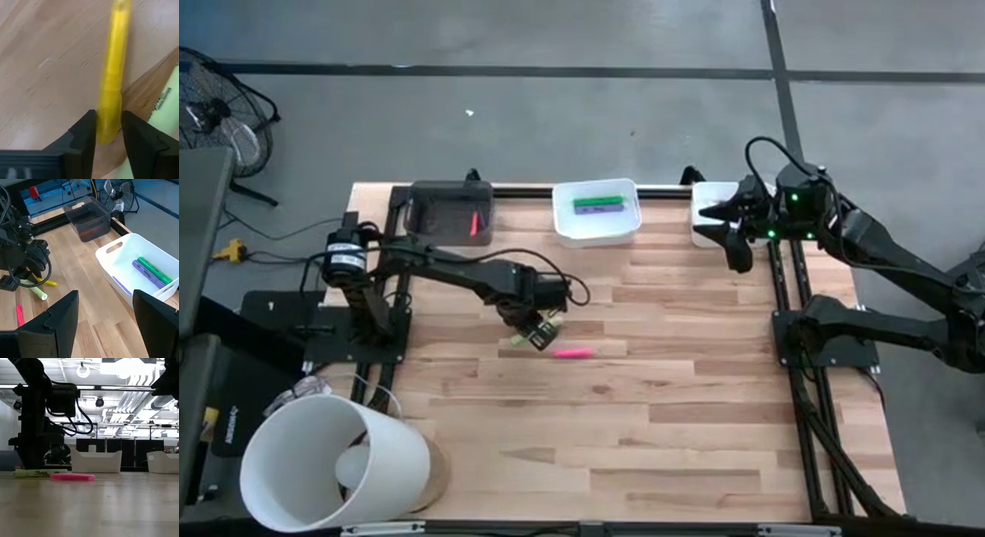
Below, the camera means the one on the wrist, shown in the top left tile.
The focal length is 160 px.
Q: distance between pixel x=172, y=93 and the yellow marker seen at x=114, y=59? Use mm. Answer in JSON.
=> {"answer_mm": 37}
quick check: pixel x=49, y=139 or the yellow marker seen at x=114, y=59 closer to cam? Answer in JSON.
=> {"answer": "yellow marker seen at x=114, y=59"}
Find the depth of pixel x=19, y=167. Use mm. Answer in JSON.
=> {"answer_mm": 36}
